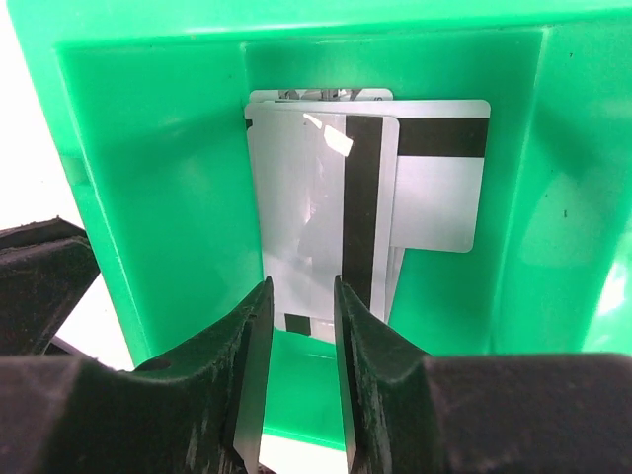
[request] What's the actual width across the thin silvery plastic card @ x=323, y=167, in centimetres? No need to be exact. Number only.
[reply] 5
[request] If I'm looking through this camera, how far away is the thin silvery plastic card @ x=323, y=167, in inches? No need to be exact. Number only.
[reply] 6
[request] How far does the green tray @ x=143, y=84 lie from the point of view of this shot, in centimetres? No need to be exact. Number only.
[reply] 10
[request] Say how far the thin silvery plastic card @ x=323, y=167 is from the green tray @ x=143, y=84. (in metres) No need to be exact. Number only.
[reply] 0.07
